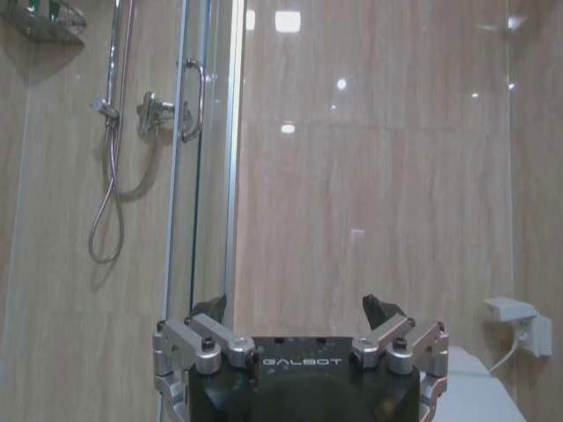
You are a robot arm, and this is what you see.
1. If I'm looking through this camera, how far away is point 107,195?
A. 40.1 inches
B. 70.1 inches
A
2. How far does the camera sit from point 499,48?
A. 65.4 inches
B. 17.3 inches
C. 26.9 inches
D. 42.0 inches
D
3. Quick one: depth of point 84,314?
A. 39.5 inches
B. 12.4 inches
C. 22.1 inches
A
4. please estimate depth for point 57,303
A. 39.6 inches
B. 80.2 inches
A
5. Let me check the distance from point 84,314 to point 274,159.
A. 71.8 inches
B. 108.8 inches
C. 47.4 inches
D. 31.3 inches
D
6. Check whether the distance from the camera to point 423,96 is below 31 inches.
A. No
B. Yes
A
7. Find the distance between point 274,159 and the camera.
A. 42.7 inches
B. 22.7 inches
A
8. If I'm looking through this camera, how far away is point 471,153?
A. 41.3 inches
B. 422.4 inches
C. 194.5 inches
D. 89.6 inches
A
